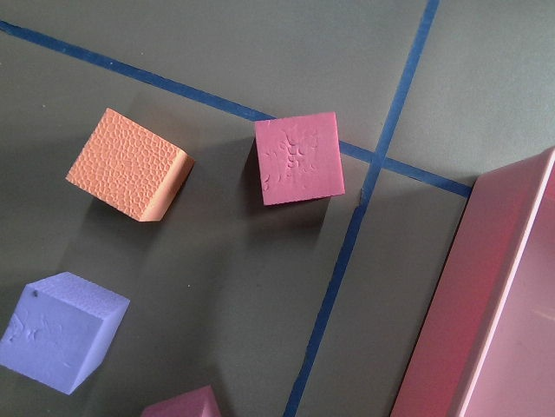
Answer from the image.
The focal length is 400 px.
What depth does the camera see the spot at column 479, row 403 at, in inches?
13.8 in.
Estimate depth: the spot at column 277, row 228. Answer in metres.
0.348 m.
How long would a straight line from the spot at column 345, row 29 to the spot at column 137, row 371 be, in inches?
13.7 in.
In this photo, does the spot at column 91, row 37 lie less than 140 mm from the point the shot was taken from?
No.
